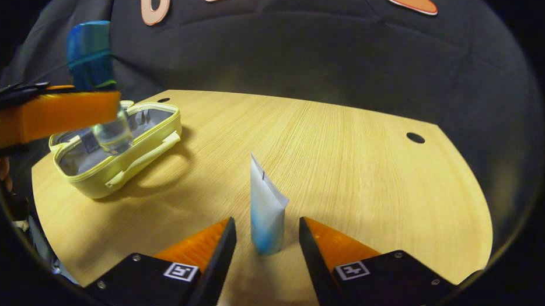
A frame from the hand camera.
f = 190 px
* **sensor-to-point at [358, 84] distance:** 45 centimeters
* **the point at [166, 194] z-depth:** 25 centimeters
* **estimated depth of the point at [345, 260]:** 8 centimeters
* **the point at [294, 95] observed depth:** 55 centimeters
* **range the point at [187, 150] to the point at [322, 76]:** 41 centimeters
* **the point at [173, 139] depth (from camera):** 31 centimeters
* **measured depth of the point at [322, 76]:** 47 centimeters
